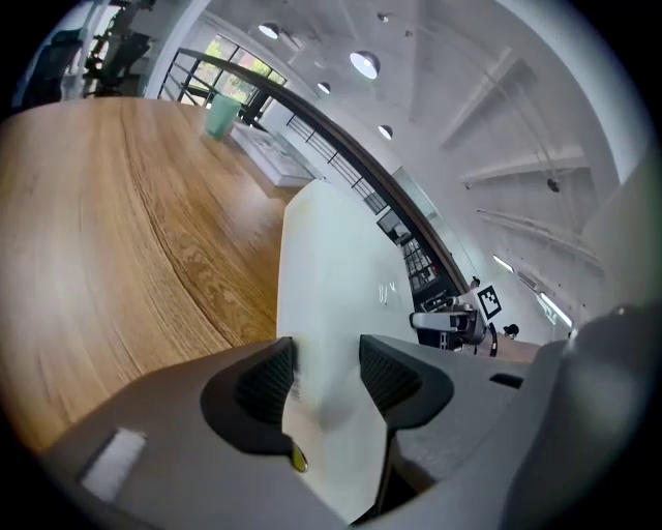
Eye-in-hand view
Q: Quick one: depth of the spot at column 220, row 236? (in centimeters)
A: ~19.5 cm
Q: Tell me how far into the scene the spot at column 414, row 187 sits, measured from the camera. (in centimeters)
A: ~560.8 cm
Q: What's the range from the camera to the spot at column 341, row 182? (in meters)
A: ~5.964 m
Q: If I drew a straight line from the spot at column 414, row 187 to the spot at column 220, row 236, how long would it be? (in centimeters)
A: ~722.1 cm
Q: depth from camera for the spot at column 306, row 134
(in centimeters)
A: ~541.0 cm
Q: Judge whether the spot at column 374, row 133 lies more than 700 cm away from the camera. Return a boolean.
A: false
